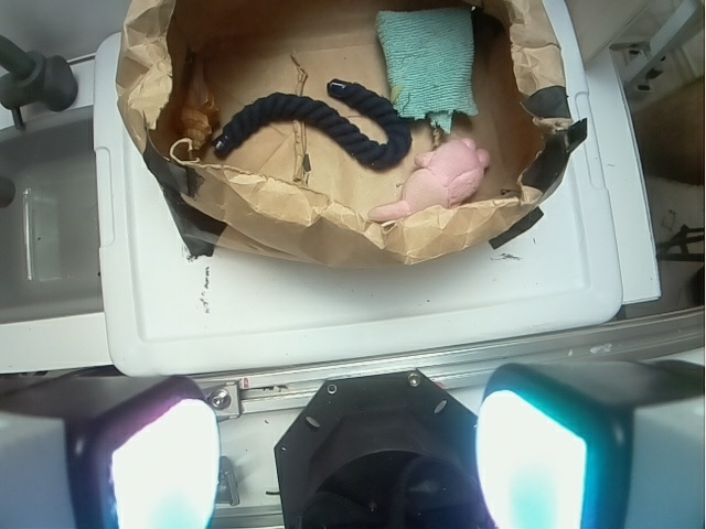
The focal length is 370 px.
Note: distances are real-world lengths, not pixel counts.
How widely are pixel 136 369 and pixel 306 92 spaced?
0.853ft

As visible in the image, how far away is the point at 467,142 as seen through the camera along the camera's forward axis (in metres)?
0.26

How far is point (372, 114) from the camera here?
27.1cm

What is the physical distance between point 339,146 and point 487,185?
11.2 centimetres

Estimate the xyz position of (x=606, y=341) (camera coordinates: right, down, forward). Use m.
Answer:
(0.221, 0.058, 0.283)

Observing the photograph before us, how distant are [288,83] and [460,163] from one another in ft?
0.48

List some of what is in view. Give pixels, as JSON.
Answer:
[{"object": "white tray", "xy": [331, 320]}]

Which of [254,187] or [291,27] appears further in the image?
[291,27]

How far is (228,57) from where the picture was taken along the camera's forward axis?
11.12 inches

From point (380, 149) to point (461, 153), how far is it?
0.06 metres

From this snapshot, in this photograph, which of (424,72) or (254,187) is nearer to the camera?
(254,187)

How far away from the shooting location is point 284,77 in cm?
28.2

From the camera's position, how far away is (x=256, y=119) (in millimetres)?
272

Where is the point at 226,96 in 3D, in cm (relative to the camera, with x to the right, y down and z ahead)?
(-8.6, -13.7, 28.1)

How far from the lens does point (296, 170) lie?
0.897 feet

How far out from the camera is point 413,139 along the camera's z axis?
272 mm

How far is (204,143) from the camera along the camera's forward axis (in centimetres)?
27.5

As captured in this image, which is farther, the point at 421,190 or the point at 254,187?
the point at 421,190
